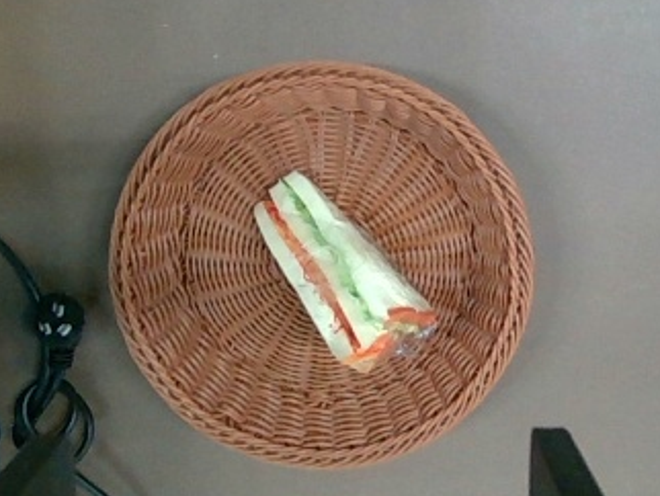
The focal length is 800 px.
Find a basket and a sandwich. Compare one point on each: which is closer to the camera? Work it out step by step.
Basket: at (195, 353), depth: about 58.4 cm
Sandwich: at (343, 300), depth: about 50.1 cm
Comparison: 50.1 < 58.4
Answer: sandwich
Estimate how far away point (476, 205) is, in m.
0.573
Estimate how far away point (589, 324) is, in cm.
61.7
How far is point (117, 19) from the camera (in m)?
0.576
